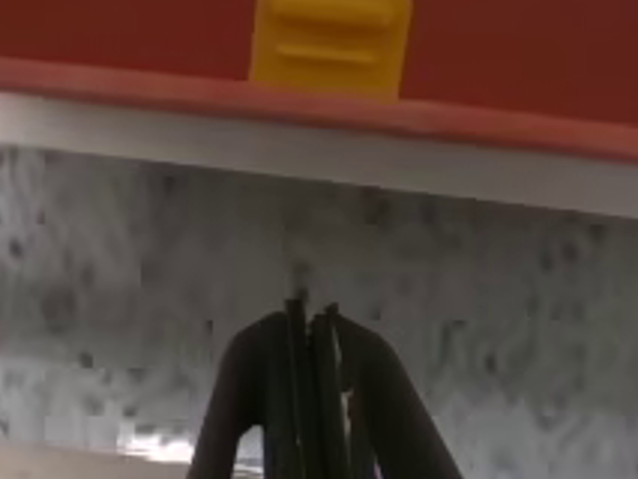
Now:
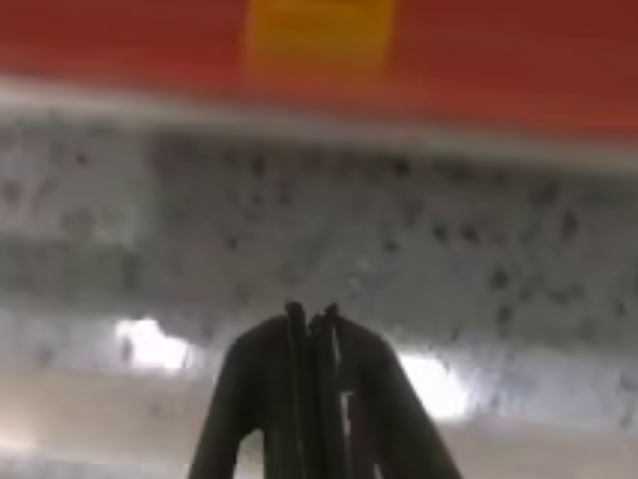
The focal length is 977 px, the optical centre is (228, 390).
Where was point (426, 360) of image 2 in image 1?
out of view
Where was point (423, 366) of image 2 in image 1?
out of view
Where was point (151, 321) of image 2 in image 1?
out of view
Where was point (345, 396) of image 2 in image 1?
on the gripper
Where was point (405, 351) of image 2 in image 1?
out of view
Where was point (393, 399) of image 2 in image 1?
on the gripper
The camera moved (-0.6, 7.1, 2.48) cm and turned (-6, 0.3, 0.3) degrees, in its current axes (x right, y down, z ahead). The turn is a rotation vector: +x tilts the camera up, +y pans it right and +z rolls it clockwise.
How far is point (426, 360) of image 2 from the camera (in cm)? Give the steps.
Same point in image 1: out of view, so can't triangulate
Depth by eye ≈ 15.6 cm
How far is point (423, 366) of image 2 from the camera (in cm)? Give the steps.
Same point in image 1: out of view, so can't triangulate
Depth by eye ≈ 15.7 cm
